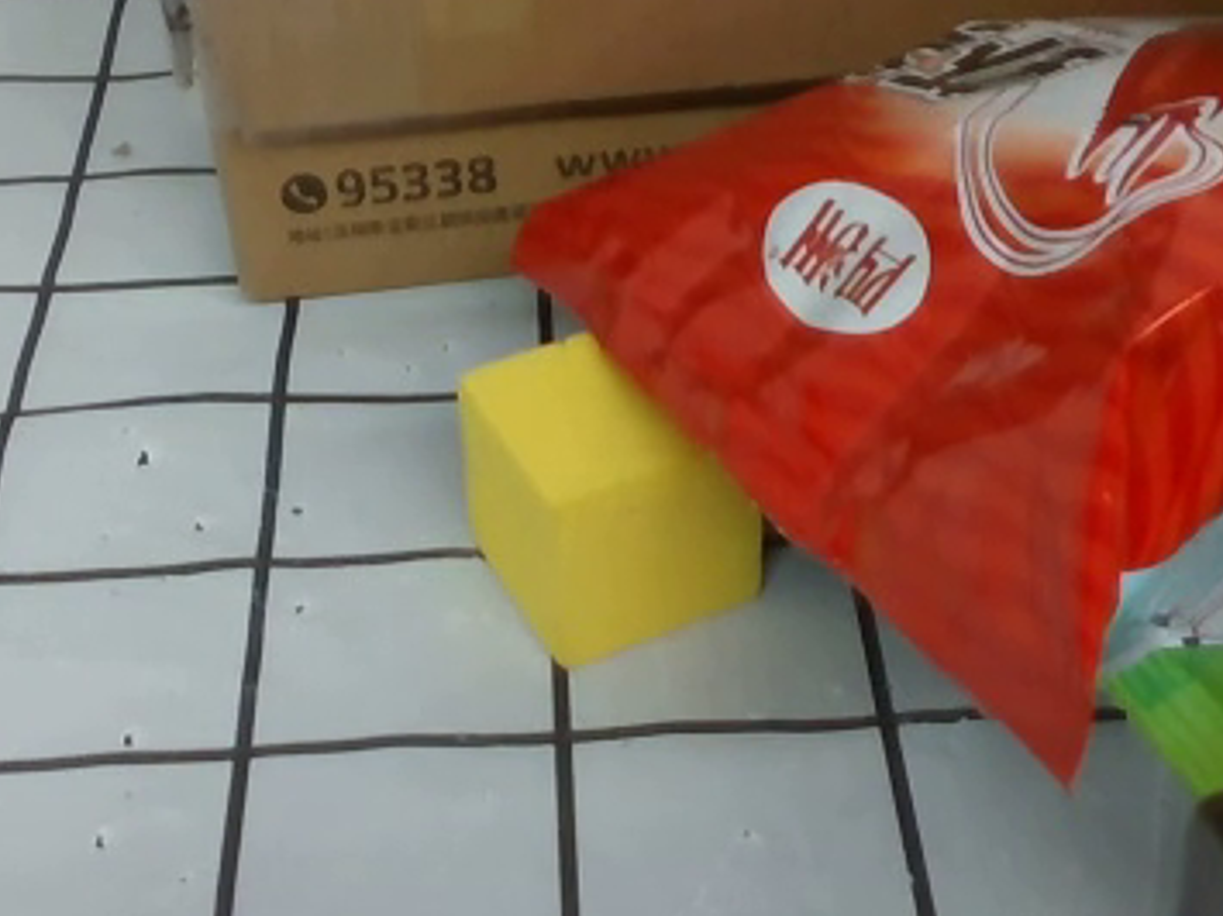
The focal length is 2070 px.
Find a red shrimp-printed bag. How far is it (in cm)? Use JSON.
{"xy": [993, 304], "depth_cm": 24.7}
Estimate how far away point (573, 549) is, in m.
0.291
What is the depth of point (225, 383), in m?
0.367
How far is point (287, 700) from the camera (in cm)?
30.6
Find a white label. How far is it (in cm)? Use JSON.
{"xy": [849, 249], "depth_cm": 27.2}
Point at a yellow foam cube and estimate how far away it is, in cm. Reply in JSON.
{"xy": [611, 525], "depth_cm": 29.1}
